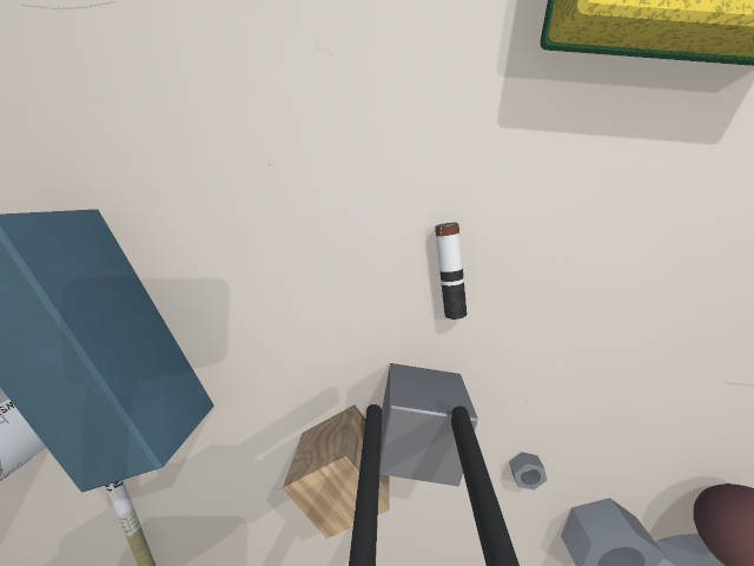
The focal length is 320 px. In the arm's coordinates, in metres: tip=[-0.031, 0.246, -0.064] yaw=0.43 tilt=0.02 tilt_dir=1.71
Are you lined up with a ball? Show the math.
Ball: at (727, 522)
Going straight down, the gripper lands at: (416, 414)
Error right in the image ~ 0.154 m
Error up in the image ~ -0.067 m
Image right, in the arm's axes = (cos(yaw), sin(yaw)) = (cos(0.43), sin(0.43)) = (0.909, 0.417)
Image up, in the arm's axes = (-sin(yaw), cos(yaw)) = (-0.417, 0.909)
Move = error right * image right + error up * image up = 0.154 * (0.909, 0.417) + (-0.067) * (-0.417, 0.909) = (0.168, 0.003) m
New position = tip + move = (-0.031, 0.246) + (0.168, 0.003) = (0.137, 0.249) m
Length of the move = sqrt(0.168**2 + 0.003**2) = 0.168 m
Lined up (within 0.02 m)? 0.168 >= 0.02, so no
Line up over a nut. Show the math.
Nut: at (530, 475)
Going straight down, the gripper lands at: (416, 414)
Error right in the image ~ 0.068 m
Error up in the image ~ -0.064 m
Image right, in the arm's axes = (cos(yaw), sin(yaw)) = (cos(0.43), sin(0.43)) = (0.909, 0.417)
Image up, in the arm's axes = (-sin(yaw), cos(yaw)) = (-0.417, 0.909)
Move = error right * image right + error up * image up = 0.068 * (0.909, 0.417) + (-0.064) * (-0.417, 0.909) = (0.089, -0.030) m
New position = tip + move = (-0.031, 0.246) + (0.089, -0.030) = (0.058, 0.216) m
Length of the move = sqrt(0.089**2 + (-0.030)**2) = 0.094 m
Lined up before moving (within 0.02 m)? 0.094 >= 0.02, so no
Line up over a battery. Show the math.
Battery: at (451, 270)
Going straight down, the gripper lands at: (416, 414)
Error right in the image ~ 0.017 m
Error up in the image ~ 0.056 m
Image right, in the arm's axes = (cos(yaw), sin(yaw)) = (cos(0.43), sin(0.43)) = (0.909, 0.417)
Image up, in the arm's axes = (-sin(yaw), cos(yaw)) = (-0.417, 0.909)
Move = error right * image right + error up * image up = 0.017 * (0.909, 0.417) + 0.056 * (-0.417, 0.909) = (-0.008, 0.058) m
New position = tip + move = (-0.031, 0.246) + (-0.008, 0.058) = (-0.039, 0.304) m
Length of the move = sqrt((-0.008)**2 + 0.058**2) = 0.059 m
Lined up before moving (within 0.02 m)? 0.059 >= 0.02, so no
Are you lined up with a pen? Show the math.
Pen: at (130, 524)
Going straight down, the gripper lands at: (416, 414)
Error right in the image ~ -0.171 m
Error up in the image ~ -0.105 m
Image right, in the arm's axes = (cos(yaw), sin(yaw)) = (cos(0.43), sin(0.43)) = (0.909, 0.417)
Image up, in the arm's axes = (-sin(yaw), cos(yaw)) = (-0.417, 0.909)
Move = error right * image right + error up * image up = -0.171 * (0.909, 0.417) + (-0.105) * (-0.417, 0.909) = (-0.112, -0.167) m
New position = tip + move = (-0.031, 0.246) + (-0.112, -0.167) = (-0.143, 0.079) m
Length of the move = sqrt((-0.112)**2 + (-0.167)**2) = 0.201 m
Lined up (within 0.02 m)? 0.201 >= 0.02, so no
